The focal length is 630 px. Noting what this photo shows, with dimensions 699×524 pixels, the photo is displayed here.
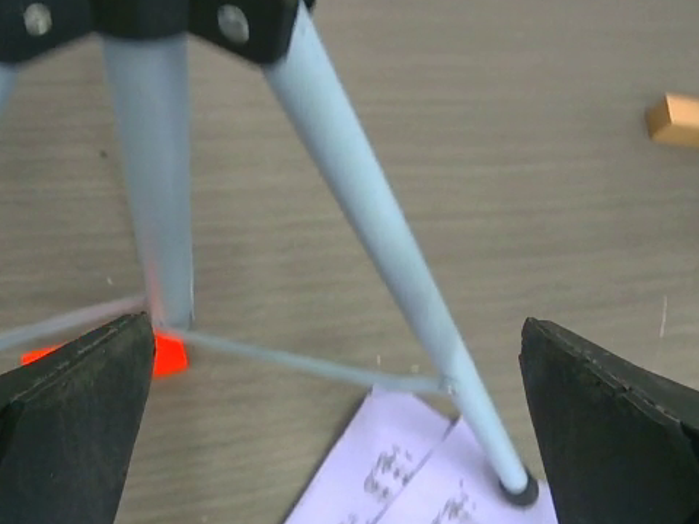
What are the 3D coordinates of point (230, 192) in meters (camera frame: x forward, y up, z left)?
(0.376, 0.041, 0.071)

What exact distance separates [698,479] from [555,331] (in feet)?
0.19

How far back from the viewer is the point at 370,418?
34.0 cm

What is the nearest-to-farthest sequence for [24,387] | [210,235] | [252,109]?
1. [24,387]
2. [210,235]
3. [252,109]

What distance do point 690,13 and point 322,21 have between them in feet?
1.09

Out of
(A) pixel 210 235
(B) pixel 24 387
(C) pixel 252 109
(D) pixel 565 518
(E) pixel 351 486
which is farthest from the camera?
(C) pixel 252 109

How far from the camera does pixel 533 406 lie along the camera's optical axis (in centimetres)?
14.1

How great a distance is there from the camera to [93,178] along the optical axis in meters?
0.36

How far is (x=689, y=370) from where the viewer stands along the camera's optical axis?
1.313 ft

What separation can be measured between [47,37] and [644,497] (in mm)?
118

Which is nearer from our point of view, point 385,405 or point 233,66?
point 385,405

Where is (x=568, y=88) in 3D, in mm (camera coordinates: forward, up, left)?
(473, 131, -165)

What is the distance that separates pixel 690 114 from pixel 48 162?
1.425 ft

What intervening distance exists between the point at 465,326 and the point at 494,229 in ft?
0.24

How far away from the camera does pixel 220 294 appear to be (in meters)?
0.35

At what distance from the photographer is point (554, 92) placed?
1.533 ft

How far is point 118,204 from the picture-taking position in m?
0.36

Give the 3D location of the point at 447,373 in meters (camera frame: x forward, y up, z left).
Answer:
(0.220, -0.039, -0.034)

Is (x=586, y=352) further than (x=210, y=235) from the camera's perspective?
No

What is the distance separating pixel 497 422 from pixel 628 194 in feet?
0.84

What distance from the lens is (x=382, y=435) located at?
0.34 meters

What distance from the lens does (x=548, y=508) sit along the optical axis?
1.094 ft

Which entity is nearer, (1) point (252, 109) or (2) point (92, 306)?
(2) point (92, 306)
